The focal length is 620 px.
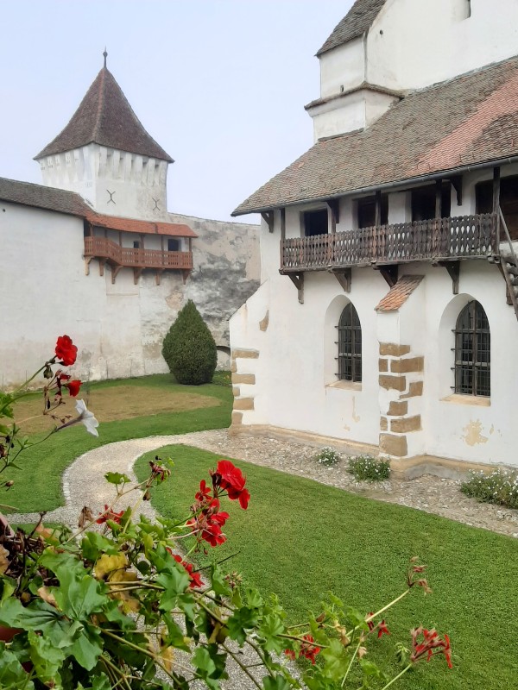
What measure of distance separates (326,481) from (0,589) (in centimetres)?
1209

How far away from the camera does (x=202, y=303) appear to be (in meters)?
32.8

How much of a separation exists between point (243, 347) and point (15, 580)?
1602cm

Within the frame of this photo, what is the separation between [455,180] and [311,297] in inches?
193

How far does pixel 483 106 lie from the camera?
1410 centimetres

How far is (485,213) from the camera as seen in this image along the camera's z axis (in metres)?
12.6

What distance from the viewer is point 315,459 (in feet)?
49.2

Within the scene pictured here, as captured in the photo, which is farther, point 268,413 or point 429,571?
point 268,413

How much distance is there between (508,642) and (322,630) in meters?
5.55

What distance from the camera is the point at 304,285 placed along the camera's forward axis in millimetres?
16594

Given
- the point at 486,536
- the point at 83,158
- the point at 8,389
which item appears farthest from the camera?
the point at 83,158

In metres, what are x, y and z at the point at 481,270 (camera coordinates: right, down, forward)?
(4.53, -1.52, 12.73)

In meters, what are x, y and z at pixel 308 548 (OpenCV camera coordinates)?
(0.74, 3.03, 9.30)

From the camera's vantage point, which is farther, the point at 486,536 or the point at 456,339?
the point at 456,339

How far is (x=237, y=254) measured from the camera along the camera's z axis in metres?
33.9

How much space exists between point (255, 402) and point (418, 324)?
5.72 metres

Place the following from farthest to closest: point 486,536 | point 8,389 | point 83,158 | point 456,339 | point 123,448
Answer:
point 83,158 → point 8,389 → point 123,448 → point 456,339 → point 486,536

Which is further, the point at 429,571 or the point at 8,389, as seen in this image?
the point at 8,389

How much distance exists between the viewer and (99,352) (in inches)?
1110

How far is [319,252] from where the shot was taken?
601 inches

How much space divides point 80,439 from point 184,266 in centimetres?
1550

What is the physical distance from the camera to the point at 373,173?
557 inches

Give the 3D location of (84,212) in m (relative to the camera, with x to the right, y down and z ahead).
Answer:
(-7.53, -5.71, 26.89)
